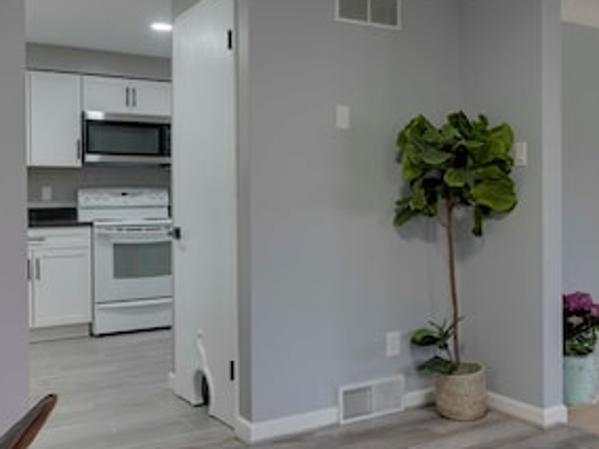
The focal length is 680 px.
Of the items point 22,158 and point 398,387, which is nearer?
point 22,158

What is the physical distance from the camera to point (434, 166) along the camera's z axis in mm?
3438

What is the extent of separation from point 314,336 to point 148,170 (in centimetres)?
379

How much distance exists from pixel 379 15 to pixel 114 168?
377cm

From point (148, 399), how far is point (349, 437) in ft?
4.48

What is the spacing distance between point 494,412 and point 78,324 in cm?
373

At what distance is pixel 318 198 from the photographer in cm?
344

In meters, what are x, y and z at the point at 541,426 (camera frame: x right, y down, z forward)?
(1.22, 1.02, 3.32)

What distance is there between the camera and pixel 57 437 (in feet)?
11.6

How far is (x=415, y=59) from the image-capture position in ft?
12.0

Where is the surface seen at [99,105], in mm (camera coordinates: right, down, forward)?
(-1709, -1048, 6219)

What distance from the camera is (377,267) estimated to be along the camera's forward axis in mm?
3605

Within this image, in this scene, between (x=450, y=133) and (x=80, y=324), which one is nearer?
(x=450, y=133)

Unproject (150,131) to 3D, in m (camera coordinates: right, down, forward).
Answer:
(-1.31, -0.85, 6.37)

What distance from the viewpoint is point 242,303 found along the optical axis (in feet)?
11.1

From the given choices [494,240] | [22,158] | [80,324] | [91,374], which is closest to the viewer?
[22,158]

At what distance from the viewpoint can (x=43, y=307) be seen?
19.0ft

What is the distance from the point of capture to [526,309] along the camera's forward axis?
342cm

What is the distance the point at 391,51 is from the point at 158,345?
3.20m

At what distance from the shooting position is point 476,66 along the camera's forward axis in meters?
3.71

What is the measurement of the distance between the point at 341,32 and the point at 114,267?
332 cm

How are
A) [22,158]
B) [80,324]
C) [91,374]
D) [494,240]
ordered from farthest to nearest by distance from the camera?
[80,324] > [91,374] > [494,240] > [22,158]
